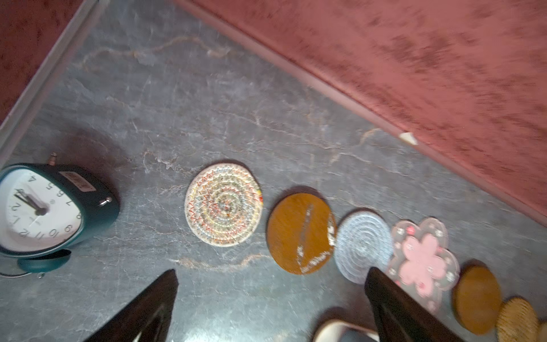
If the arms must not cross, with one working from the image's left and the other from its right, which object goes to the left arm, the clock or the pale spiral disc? the clock
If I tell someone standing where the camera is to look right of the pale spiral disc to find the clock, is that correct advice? no
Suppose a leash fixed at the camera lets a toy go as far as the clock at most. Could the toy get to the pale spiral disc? no
